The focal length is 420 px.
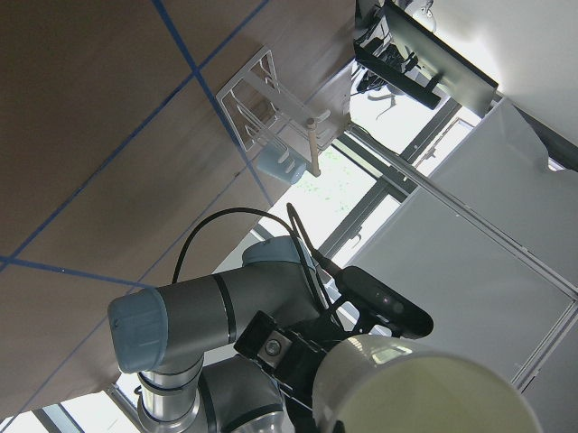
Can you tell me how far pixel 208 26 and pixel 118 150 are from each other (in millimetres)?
226

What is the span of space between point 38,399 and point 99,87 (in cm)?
83.3

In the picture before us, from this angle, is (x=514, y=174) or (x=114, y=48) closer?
(x=114, y=48)

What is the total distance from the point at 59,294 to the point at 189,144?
14.33 inches

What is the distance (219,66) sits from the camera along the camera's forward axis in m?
0.692

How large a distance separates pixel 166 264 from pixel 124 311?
0.671 m

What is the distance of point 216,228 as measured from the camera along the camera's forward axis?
45.57 inches

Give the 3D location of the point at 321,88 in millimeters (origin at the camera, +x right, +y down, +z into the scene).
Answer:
(81, -335, 1080)

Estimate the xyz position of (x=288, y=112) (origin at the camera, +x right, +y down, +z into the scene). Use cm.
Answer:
(-0.2, -18.2, 71.6)

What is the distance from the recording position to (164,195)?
0.827 m

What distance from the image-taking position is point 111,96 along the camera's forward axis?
0.555m

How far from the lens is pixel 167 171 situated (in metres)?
0.779

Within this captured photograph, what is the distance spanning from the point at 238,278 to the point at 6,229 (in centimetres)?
34.9

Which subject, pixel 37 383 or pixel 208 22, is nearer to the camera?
pixel 208 22

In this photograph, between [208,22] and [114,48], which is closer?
[114,48]

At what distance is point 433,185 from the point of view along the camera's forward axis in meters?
1.355

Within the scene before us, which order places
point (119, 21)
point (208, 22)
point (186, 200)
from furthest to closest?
point (186, 200)
point (208, 22)
point (119, 21)

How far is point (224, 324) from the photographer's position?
0.430 metres

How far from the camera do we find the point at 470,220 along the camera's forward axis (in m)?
1.330

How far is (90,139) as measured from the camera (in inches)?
22.76

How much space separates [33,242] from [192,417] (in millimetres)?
347

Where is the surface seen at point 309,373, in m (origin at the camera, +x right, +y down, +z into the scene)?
(0.012, 0.094, 0.257)

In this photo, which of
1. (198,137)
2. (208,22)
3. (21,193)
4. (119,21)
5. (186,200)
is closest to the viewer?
(119,21)
